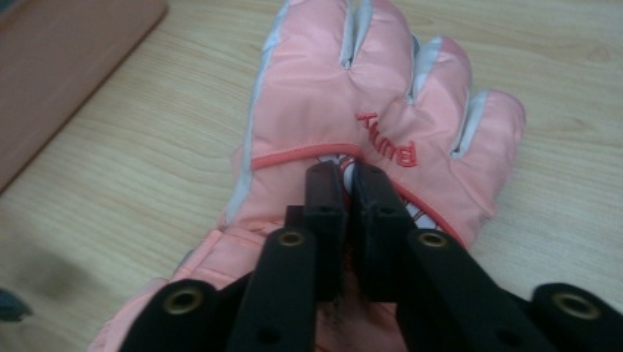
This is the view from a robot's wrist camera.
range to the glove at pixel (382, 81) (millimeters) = 120
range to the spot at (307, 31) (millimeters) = 125
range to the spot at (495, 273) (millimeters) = 152
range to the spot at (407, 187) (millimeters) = 109
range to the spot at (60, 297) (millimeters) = 175
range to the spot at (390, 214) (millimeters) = 75
